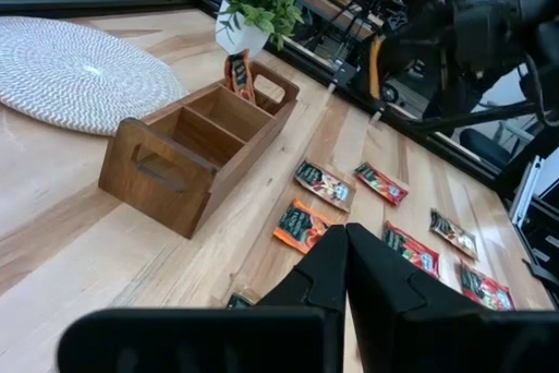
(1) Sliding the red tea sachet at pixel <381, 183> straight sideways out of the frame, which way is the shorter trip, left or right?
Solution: right
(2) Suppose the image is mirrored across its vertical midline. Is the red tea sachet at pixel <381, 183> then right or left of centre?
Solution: left
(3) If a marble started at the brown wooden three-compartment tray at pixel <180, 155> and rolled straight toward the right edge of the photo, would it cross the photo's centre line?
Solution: yes
